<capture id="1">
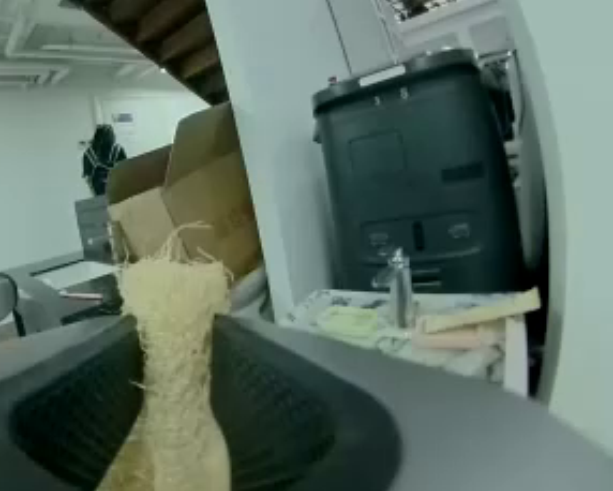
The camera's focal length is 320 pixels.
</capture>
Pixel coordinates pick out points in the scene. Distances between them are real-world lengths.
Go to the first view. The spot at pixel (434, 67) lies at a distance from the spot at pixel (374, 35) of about 4 ft.
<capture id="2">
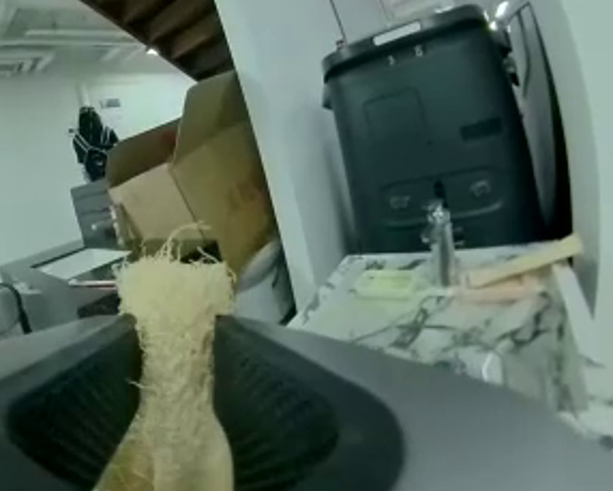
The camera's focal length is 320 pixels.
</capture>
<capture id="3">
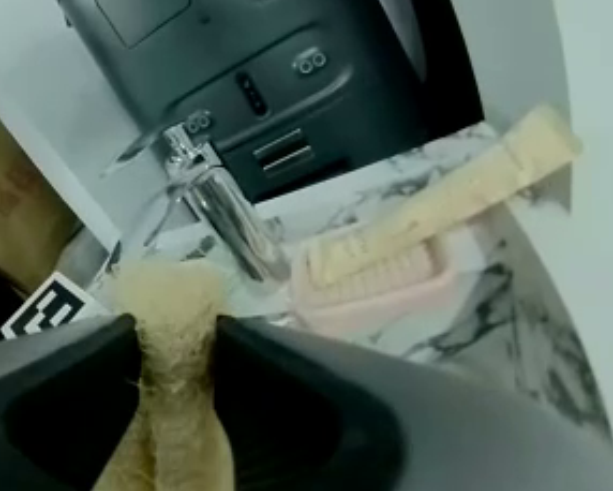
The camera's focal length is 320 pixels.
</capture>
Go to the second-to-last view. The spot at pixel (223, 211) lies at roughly 4 ft from the camera.
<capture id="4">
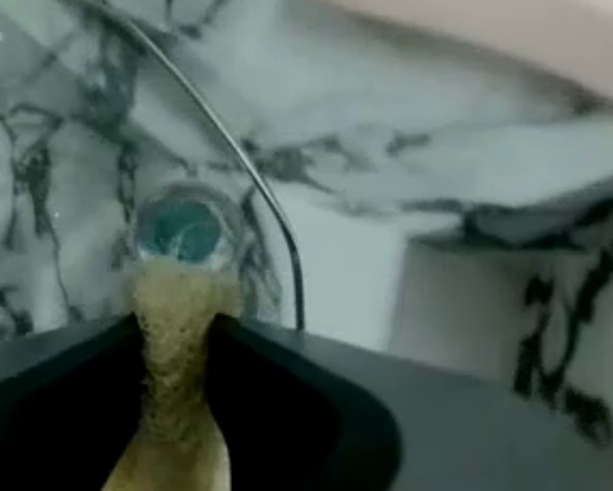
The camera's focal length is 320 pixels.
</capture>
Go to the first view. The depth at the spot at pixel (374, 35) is 6 ft.
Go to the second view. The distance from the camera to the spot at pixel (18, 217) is 7 ft.
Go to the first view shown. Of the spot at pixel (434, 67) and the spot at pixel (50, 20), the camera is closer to the spot at pixel (434, 67).
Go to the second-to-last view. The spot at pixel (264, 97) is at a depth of 2 ft.
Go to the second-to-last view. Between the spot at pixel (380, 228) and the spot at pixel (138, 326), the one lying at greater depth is the spot at pixel (380, 228).
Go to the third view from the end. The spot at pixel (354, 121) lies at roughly 3 ft from the camera.
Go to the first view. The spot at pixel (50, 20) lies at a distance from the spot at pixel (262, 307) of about 8 ft.
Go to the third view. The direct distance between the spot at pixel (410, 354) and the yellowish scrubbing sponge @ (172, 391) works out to 1 ft.
